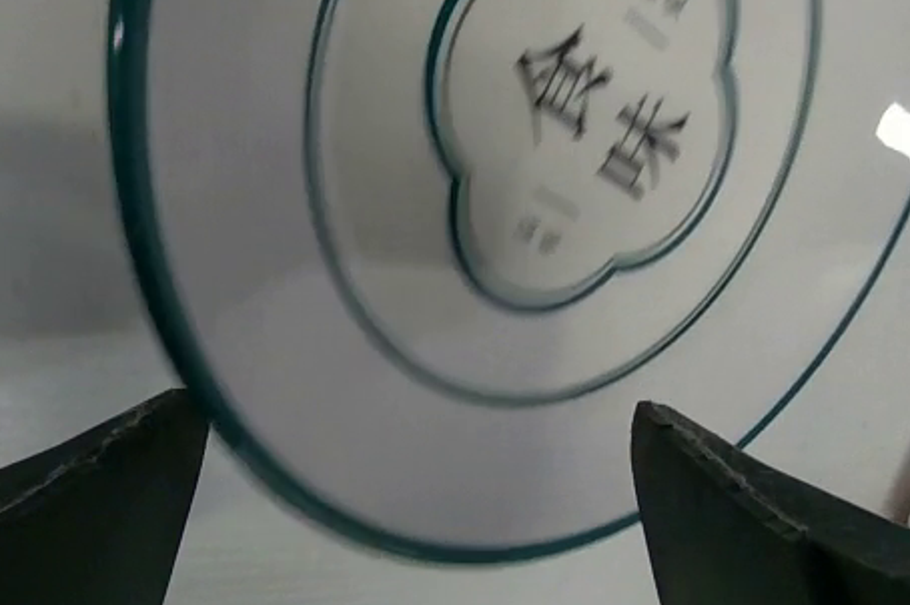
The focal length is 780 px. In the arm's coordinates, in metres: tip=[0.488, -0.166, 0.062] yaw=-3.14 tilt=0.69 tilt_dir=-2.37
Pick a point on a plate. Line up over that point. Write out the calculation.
Plate: pixel (514, 139)
Where the gripper would land: (337, 330)
Gap right in the picture: about 0.046 m
Gap up in the picture: about 0.039 m
Picture right, in the arm's axes = (cos(yaw), sin(yaw)) = (cos(-3.14), sin(-3.14)) = (-1.000, -0.002)
Picture up, in the arm's axes = (-sin(yaw), cos(yaw)) = (0.002, -1.000)
Move = gap right * picture right + gap up * picture up = 0.046 * (-1.000, -0.002) + 0.039 * (0.002, -1.000) = (-0.046, -0.039) m
New position = tip + move = (0.488, -0.166) + (-0.046, -0.039) = (0.442, -0.205) m
Distance to move = sqrt((-0.046)^2 + (-0.039)^2) = 0.060 m
Lined up to begin with (within 0.02 m)? 0.060 >= 0.02, so no
